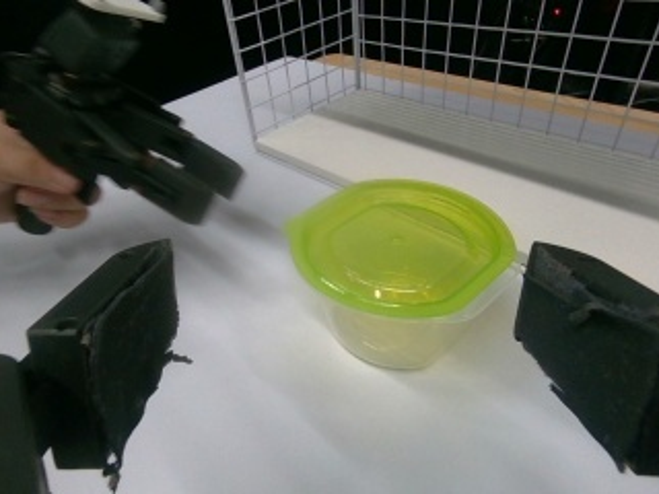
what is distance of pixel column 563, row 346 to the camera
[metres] I'd estimate 0.084m.
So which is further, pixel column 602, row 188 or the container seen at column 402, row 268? Pixel column 602, row 188 is farther.
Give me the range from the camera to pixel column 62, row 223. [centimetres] It's 28.6cm away.
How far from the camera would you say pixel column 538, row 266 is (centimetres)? I'd say 9.1cm.
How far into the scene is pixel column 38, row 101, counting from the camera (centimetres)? About 22.2cm from the camera.
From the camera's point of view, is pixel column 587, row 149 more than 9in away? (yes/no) Yes
